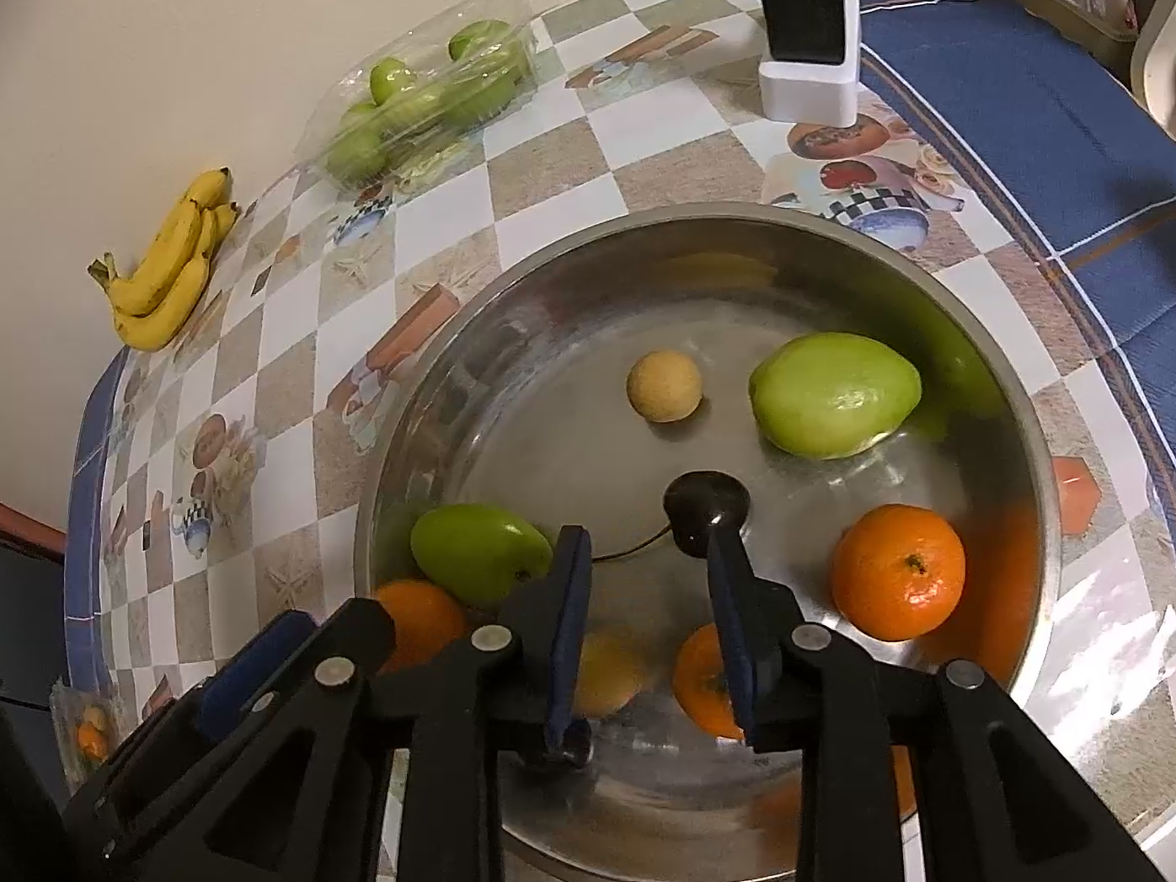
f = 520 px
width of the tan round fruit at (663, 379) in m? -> Roughly 0.026 metres.
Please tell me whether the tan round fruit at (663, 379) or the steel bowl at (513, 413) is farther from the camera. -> The steel bowl.
